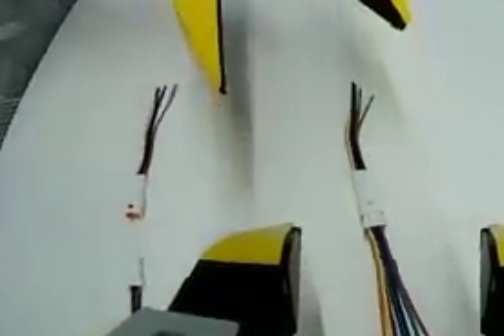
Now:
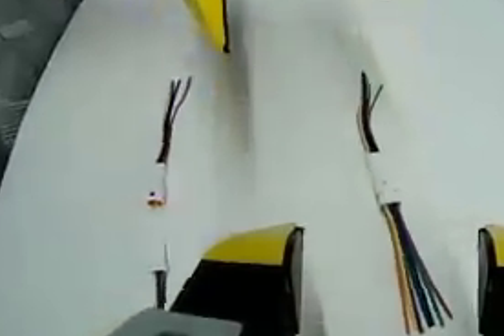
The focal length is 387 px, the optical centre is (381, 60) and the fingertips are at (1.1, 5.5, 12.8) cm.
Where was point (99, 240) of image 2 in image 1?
[78, 249]
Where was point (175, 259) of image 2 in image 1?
[151, 275]
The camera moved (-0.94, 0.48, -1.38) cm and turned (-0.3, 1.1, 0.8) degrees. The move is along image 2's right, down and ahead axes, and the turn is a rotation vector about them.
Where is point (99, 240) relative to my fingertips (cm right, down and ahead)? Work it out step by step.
Match in image 1: (78, 249)
Lens distortion: too large to triangulate
Estimated depth: about 15.2 cm
Right of the camera: about -15.3 cm
Down from the camera: about 9.8 cm
From the fingertips = (right, down, depth) - fingertips = (-15.3, 9.8, 15.2) - (1.1, 5.5, 12.8) = (-16.4, 4.3, 2.4) cm
Between the fingers? no
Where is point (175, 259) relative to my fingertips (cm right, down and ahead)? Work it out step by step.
Match in image 1: (151, 275)
Lens distortion: too large to triangulate
Estimated depth: about 15.4 cm
Right of the camera: about -10.2 cm
Down from the camera: about 9.9 cm
From the fingertips = (right, down, depth) - fingertips = (-10.2, 9.9, 15.4) - (1.1, 5.5, 12.8) = (-11.3, 4.4, 2.6) cm
Between the fingers? no
